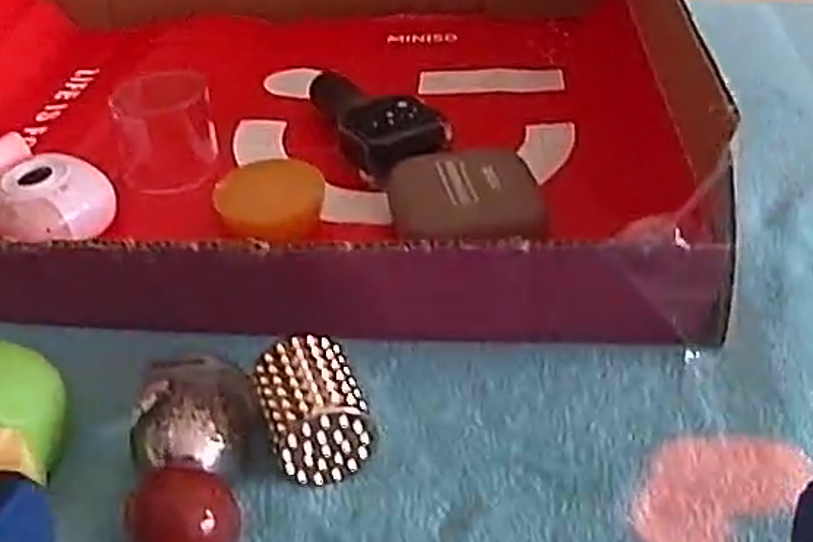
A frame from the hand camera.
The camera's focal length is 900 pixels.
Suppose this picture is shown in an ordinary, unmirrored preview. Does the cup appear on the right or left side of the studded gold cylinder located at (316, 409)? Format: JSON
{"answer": "left"}

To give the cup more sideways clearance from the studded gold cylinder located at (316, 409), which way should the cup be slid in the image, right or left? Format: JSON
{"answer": "left"}

